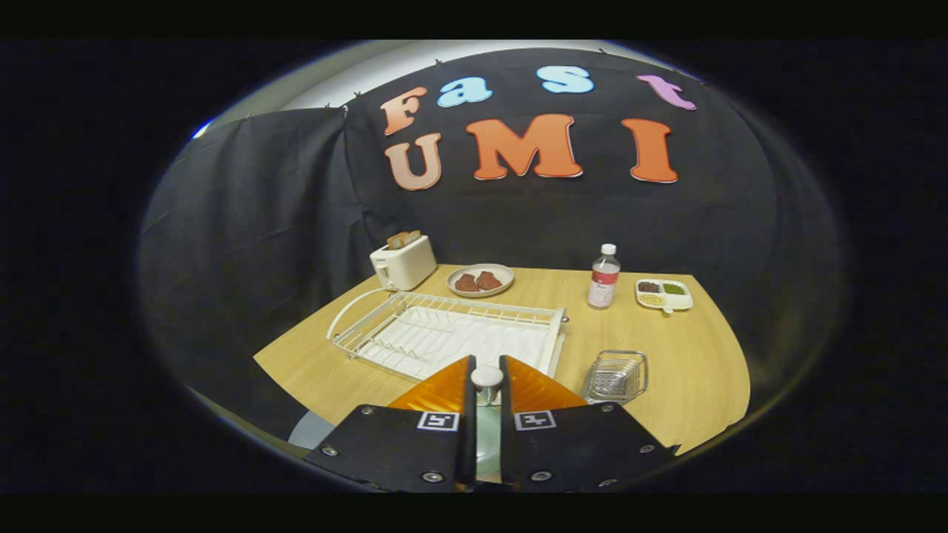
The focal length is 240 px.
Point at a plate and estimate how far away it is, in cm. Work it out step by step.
Location: (501, 272)
Endpoints: (448, 287), (513, 274)
Size in pixels = √((513 − 448)² + (287 − 274)²) = 66 px
Real size ≈ 20.7 cm
Distance from the camera = focal length × real size ÷ size in pixels = 240 × 20.7 ÷ 66 = 75.3 cm
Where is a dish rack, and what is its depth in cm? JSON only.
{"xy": [423, 330], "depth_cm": 54.7}
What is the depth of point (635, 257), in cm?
61.9
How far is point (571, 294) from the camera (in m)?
0.606
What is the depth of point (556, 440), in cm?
6.2
